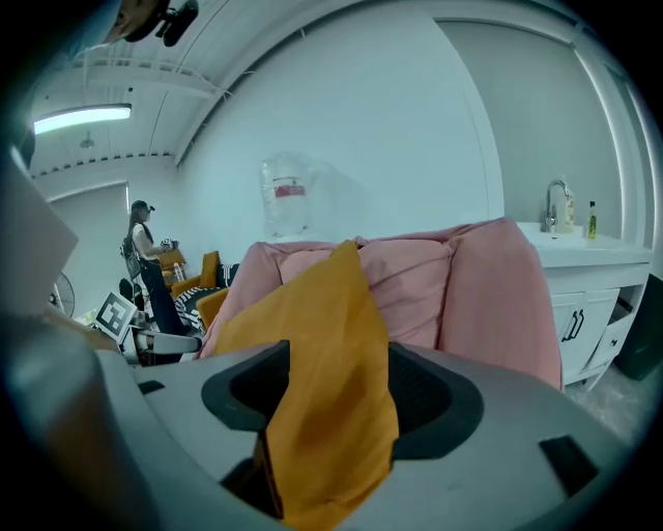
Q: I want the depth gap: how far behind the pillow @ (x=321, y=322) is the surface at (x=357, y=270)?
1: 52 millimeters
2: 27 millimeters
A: 1
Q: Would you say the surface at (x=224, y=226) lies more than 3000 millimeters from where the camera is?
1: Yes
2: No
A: 2
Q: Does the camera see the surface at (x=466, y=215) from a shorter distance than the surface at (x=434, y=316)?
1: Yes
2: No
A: 2
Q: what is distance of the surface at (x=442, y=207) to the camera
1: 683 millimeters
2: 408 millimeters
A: 1
